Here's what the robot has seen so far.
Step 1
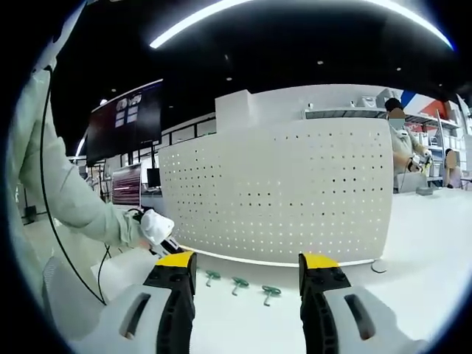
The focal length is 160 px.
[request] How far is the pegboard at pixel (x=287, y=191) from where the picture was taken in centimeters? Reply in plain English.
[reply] 35.0 centimetres or so.
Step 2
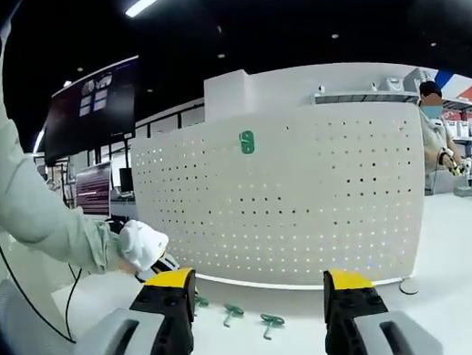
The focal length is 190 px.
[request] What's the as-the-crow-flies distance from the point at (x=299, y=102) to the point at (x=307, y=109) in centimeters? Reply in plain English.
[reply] Close to 258.9 centimetres.
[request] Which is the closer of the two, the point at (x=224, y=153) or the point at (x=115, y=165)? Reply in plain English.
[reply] Closer: the point at (x=224, y=153)
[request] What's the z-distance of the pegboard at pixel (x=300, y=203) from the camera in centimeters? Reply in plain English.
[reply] It's 33.5 centimetres away.
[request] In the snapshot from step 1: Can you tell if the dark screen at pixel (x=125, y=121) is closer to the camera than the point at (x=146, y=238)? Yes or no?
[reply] No
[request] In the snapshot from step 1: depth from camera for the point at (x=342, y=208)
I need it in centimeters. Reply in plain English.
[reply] About 30.5 centimetres from the camera.
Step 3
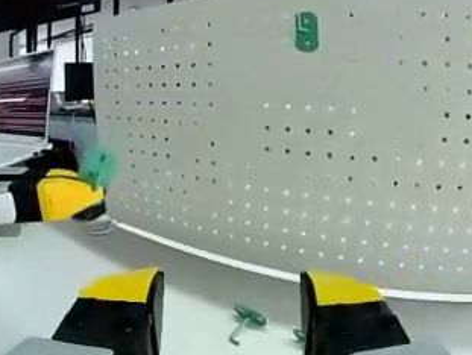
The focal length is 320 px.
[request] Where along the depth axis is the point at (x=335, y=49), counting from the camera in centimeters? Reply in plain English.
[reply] 31.0 centimetres, roughly.
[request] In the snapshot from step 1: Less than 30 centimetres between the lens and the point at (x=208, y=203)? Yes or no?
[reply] No
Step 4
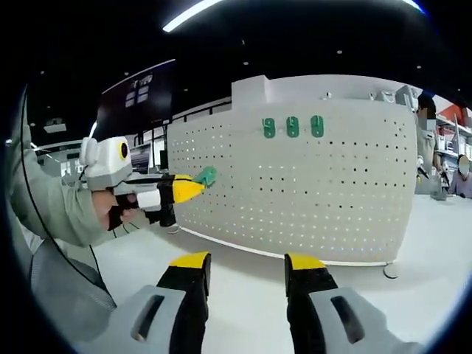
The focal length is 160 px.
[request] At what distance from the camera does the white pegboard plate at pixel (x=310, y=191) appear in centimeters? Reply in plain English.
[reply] Estimated at 30.2 centimetres.
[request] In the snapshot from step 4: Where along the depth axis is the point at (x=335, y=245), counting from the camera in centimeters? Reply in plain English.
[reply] Somewhere near 29.0 centimetres.
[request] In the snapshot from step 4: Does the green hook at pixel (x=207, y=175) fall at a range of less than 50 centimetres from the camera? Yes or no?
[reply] Yes
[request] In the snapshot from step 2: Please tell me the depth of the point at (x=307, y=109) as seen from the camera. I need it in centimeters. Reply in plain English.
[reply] Approximately 31.3 centimetres.
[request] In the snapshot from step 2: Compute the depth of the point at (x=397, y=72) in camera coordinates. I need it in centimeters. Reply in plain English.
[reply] The camera is 186.0 centimetres from the point at (x=397, y=72).
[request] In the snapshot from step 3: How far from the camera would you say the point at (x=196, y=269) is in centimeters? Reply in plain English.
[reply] The point at (x=196, y=269) sits about 44.7 centimetres away.
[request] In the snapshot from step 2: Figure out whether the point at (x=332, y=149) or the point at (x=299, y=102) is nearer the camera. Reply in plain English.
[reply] The point at (x=332, y=149) is nearer.
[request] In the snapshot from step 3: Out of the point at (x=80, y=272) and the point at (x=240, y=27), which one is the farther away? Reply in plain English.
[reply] the point at (x=80, y=272)
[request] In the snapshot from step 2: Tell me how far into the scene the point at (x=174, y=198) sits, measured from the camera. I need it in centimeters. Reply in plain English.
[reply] Approximately 45.0 centimetres.
